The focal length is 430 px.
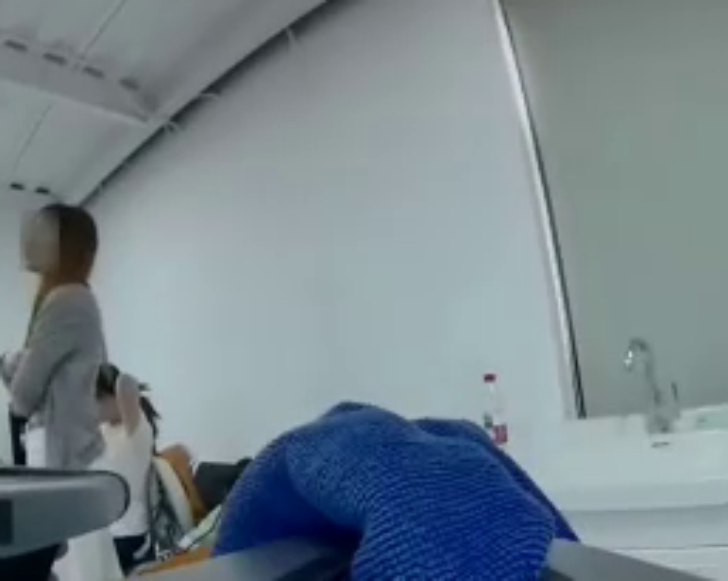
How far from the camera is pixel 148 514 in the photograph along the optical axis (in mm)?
1553

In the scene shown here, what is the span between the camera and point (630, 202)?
119.9 cm

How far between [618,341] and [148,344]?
8.520 feet

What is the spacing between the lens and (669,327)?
1103 mm

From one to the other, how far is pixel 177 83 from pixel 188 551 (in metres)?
2.383

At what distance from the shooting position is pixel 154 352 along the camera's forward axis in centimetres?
256.1

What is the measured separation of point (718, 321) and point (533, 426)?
0.652 meters

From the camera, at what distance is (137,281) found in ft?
9.029

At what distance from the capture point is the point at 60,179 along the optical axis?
3.335 m

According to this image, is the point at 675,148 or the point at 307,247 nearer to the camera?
the point at 675,148

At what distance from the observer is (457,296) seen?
137.7cm

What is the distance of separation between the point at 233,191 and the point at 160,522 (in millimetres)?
1564

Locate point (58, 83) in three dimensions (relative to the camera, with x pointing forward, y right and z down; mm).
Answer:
(2047, -1723, -1140)

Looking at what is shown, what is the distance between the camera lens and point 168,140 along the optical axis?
265.5 centimetres

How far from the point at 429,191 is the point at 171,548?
1.709 m

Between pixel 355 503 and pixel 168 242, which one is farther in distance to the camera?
pixel 168 242

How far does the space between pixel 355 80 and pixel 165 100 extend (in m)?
1.360

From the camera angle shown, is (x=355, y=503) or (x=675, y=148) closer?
(x=355, y=503)

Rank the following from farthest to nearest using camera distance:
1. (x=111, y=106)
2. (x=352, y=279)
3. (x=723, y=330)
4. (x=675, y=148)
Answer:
(x=111, y=106) → (x=352, y=279) → (x=675, y=148) → (x=723, y=330)

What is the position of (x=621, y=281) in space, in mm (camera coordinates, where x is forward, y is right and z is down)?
(1203, 812, -31)

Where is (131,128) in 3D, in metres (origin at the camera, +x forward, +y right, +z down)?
(2.656, -1.566, -1.071)

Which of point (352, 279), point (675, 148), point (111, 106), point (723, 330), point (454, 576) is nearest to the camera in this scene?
point (454, 576)

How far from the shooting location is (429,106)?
58.87 inches
